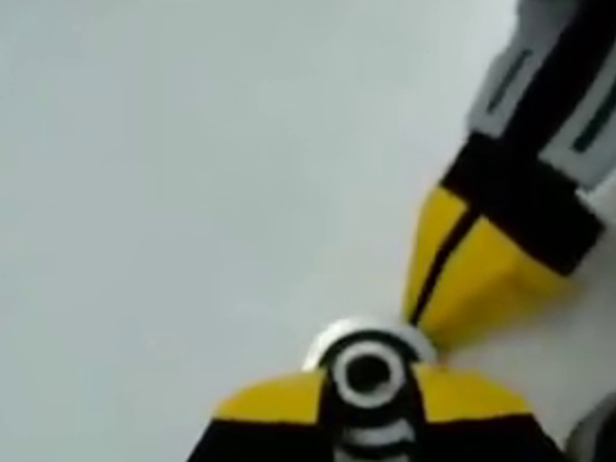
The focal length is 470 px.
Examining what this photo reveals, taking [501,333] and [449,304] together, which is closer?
[449,304]

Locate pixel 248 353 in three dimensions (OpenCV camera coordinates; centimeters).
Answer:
(-2.1, 4.3, 16.2)

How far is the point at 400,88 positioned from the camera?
23.5 cm

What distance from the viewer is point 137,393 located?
6.17 inches

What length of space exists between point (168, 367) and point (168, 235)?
6.0cm

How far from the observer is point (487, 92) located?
14.6cm

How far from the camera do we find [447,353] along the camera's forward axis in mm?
150

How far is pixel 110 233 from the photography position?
0.203 meters

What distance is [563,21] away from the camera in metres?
0.122

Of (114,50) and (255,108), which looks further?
(114,50)

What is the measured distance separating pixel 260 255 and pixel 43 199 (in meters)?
0.129

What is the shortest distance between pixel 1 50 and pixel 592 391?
0.499 metres

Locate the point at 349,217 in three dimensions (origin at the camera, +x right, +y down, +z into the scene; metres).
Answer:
(0.017, -0.005, 0.190)

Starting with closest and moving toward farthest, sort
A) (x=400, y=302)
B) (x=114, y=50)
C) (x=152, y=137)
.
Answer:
(x=400, y=302) → (x=152, y=137) → (x=114, y=50)

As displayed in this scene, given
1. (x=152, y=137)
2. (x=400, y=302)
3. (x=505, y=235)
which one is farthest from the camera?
(x=152, y=137)

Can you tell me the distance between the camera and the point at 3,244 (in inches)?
8.24

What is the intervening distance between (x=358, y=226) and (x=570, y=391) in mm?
101

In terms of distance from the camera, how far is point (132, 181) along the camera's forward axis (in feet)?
0.725

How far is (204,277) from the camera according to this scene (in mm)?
183

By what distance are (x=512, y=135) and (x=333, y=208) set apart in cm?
8.2

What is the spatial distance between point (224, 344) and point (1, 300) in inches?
4.60

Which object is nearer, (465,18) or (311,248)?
(311,248)

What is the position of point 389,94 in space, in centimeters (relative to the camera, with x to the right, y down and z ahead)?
(4.1, -6.9, 23.2)
